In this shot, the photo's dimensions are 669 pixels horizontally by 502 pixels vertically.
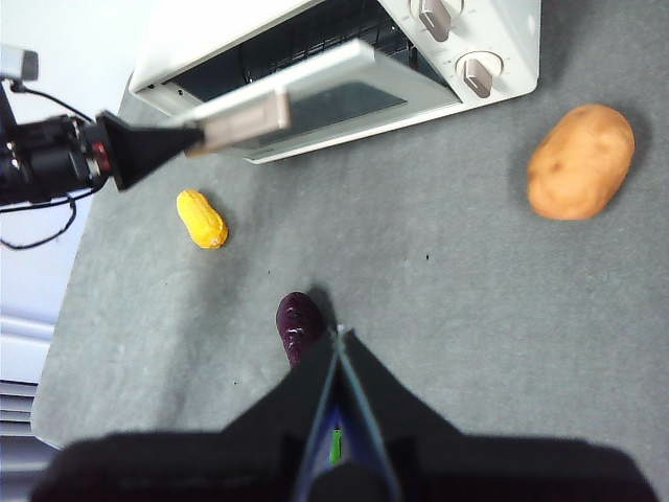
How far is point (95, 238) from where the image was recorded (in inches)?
35.11

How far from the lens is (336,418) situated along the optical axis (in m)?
0.118

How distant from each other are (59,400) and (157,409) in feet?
0.950

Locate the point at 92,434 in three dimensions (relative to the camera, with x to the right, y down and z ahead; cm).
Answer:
(-37.3, 27.6, 70.6)

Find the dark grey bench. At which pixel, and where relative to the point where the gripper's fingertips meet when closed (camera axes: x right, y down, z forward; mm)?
[451, 293], offset (97, 14, 291)

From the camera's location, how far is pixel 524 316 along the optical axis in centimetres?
38.0

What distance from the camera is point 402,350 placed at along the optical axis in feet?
1.431

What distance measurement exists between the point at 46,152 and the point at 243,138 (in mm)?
160

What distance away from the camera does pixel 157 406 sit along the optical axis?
2.074ft

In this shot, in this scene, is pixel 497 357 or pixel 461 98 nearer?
pixel 497 357

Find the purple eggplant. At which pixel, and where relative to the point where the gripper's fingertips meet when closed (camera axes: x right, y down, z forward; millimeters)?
[299, 325], offset (-43, 51, 338)

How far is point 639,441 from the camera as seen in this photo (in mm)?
312

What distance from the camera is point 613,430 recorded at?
323mm

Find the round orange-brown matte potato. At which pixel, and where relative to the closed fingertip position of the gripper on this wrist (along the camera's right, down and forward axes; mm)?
(580,160), offset (169, -89, 202)

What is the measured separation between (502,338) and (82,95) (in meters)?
1.077

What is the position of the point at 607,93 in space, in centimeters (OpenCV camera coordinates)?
(21.9, -12.9, 39.2)

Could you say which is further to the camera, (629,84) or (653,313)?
(629,84)

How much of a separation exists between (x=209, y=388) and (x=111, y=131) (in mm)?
325

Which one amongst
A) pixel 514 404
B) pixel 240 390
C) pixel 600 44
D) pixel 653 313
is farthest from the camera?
pixel 240 390

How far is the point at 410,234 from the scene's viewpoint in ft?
1.537
